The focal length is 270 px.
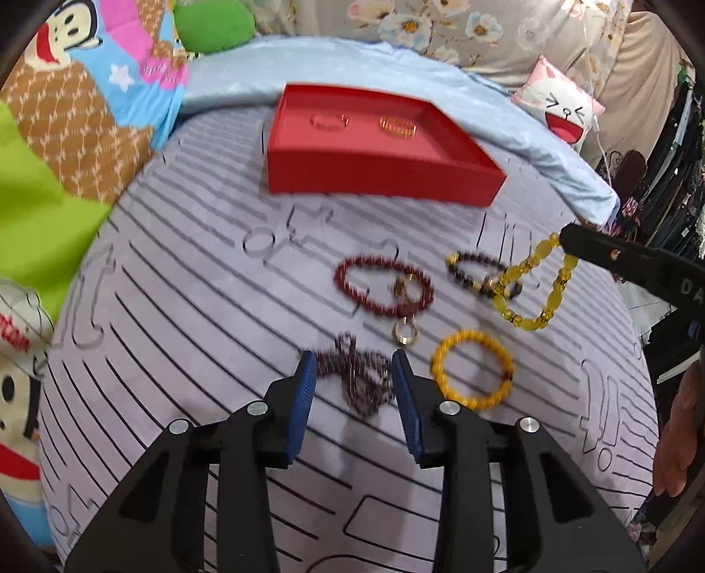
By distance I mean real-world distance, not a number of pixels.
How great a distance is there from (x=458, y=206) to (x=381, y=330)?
0.568ft

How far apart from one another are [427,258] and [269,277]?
0.124 meters

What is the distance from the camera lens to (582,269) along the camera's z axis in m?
0.258

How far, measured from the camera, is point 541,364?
0.579 feet

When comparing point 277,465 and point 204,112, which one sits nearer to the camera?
point 277,465

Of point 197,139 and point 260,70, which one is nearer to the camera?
point 197,139

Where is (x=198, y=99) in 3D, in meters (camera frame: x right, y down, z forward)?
(-0.245, -0.298, 0.303)

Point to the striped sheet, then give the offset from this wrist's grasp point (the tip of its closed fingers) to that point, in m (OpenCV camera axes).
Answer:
(198,318), offset (-0.099, -0.015, 0.023)

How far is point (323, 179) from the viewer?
22.1cm

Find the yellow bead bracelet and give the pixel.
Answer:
(529, 287)

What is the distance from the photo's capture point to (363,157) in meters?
0.206

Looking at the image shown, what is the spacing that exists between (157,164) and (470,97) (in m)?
0.747

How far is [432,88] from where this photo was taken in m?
0.493

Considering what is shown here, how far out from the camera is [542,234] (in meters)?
0.278

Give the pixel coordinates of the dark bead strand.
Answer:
(361, 381)

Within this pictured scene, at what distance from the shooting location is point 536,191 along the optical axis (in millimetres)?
351

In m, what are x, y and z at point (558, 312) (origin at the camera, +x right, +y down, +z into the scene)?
(0.204, 0.025, 0.210)

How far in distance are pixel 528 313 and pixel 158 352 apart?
0.937 feet

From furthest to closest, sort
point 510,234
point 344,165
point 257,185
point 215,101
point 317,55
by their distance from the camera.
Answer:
point 317,55, point 215,101, point 510,234, point 257,185, point 344,165

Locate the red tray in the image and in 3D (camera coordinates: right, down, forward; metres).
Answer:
(379,176), at (0.024, -0.097, 0.226)

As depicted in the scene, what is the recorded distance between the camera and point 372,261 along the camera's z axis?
0.200 metres
